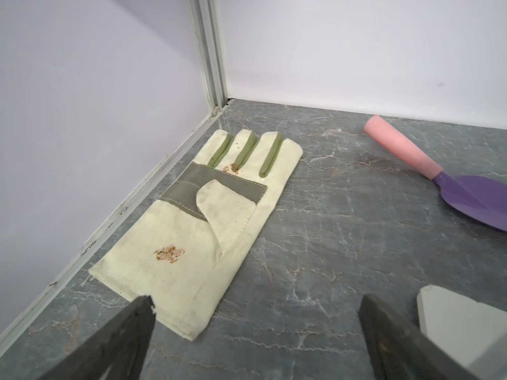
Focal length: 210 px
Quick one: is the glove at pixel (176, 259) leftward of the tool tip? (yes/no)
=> Yes.
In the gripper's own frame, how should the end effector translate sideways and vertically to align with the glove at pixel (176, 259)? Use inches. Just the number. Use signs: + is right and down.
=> (-2.9, 2.6)
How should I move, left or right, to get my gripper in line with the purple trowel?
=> right
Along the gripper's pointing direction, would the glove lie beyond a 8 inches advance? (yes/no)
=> No.
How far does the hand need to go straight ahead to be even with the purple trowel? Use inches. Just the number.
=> 5.0
